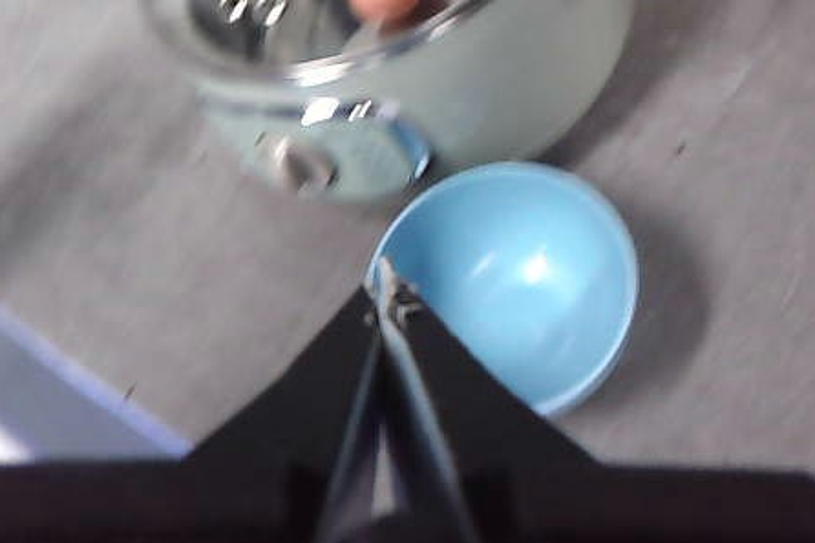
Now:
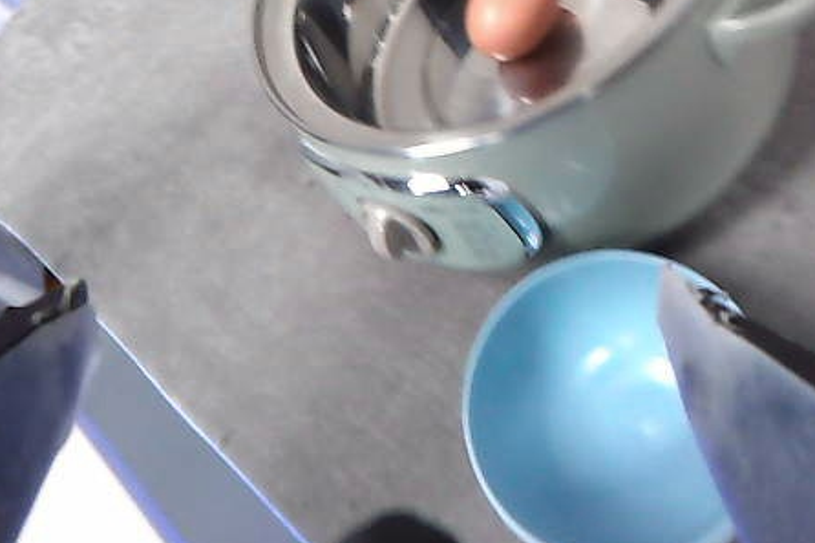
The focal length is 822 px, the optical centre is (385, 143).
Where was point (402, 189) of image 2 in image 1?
[300, 118]
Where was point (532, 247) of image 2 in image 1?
[420, 169]
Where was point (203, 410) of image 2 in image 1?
[102, 374]
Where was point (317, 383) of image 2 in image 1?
[218, 333]
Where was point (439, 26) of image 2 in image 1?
[323, 6]
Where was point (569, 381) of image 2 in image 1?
[457, 290]
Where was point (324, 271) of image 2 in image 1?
[221, 233]
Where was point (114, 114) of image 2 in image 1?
out of view
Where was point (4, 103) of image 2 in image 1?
out of view
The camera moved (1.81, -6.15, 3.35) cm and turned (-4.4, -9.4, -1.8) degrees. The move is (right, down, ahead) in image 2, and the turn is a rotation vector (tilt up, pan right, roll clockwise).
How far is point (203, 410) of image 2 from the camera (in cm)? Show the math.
In image 1: (102, 374)
Lens distortion: small
Corrected for the turn = (102, 374) rotated by (4.4, 9.4, 1.8) degrees = (244, 293)
Parallax in y = 293 - 410 = -117 px
Pixels from centre = 293 - 143 = 150 px
Depth = (focal length * move down - pixels from centre * move ahead) / parallax = (822 * (-6.15) - 150 * 3.35) / (-117) = (-5055.3 - 502.5) / (-117) = -5557.8 / (-117) = 47.5 cm
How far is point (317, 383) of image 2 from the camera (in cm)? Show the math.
In image 1: (218, 333)
Lens distortion: small
Corrected for the turn = (218, 333) rotated by (4.4, 9.4, 1.8) degrees = (352, 261)
Parallax in y = 261 - 383 = -122 px
Pixels from centre = 261 - 143 = 118 px
Depth = (focal length * move down - pixels from centre * move ahead) / parallax = (822 * (-6.15) - 118 * 3.35) / (-122) = (-5055.3 - 395.3) / (-122) = -5450.6 / (-122) = 44.7 cm
